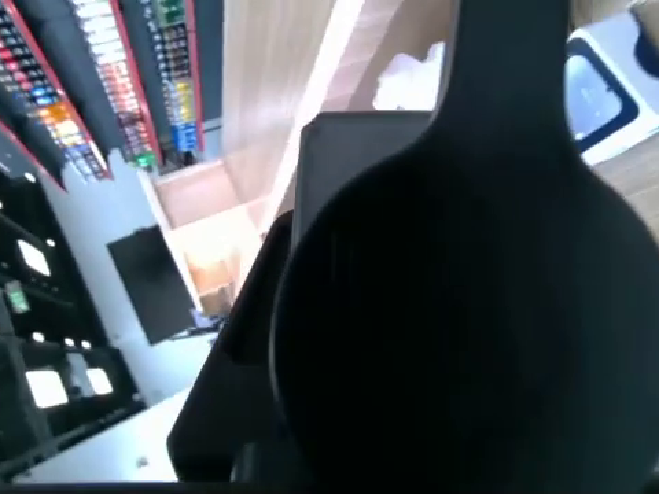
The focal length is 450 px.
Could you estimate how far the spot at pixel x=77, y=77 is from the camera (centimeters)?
Looks like 336.9 centimeters.
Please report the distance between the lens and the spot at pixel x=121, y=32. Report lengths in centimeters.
Looks like 312.5 centimeters.
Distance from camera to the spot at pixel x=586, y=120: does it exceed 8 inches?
yep
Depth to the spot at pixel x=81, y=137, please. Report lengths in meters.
Depth: 3.917 meters.
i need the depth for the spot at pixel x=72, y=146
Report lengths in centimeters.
About 399.3 centimeters from the camera.
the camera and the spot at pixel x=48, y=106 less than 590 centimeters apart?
yep
